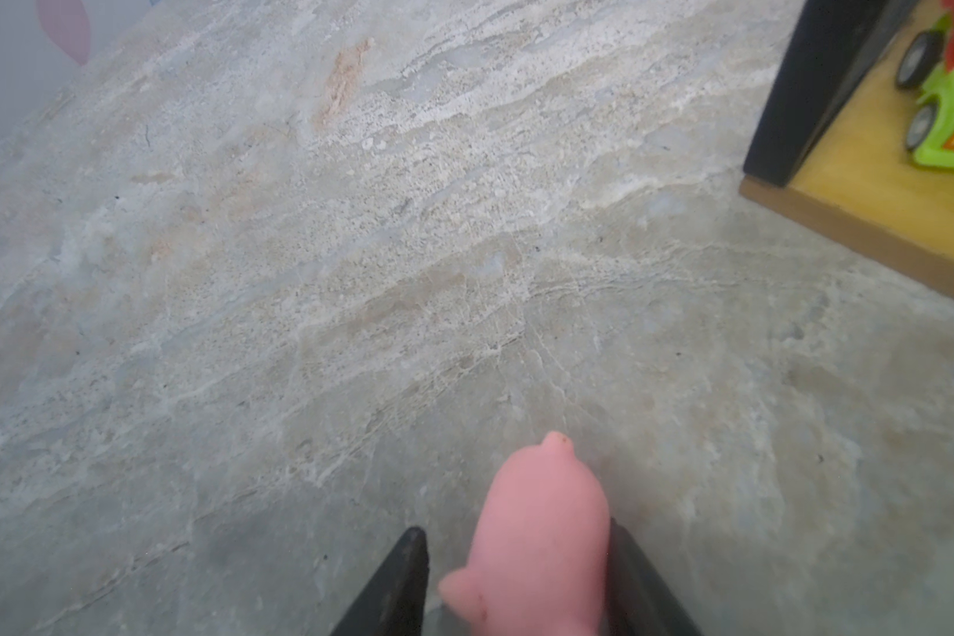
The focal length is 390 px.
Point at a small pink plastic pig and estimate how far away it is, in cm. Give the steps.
Location: (527, 590)
Endpoints: (470, 549), (606, 558)
Size in the image = sqrt((606 - 470)**2 + (558 - 549)**2) = 136 px
Physical size ~ 2.8 cm
Distance from the camera = focal length * physical size / size in the image = 390 * 2.8 / 136 = 8.0 cm
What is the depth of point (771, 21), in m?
0.149
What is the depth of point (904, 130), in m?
0.110
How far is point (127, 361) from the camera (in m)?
0.158
